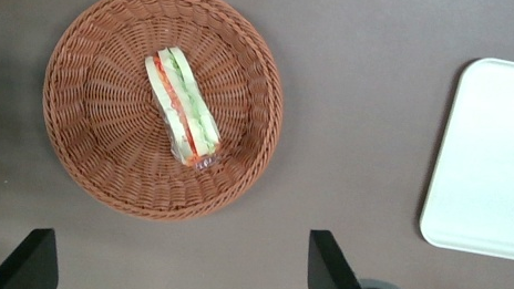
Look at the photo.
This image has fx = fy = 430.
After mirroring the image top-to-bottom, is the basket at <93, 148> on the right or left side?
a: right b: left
b
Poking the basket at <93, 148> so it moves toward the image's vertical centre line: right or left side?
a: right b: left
b
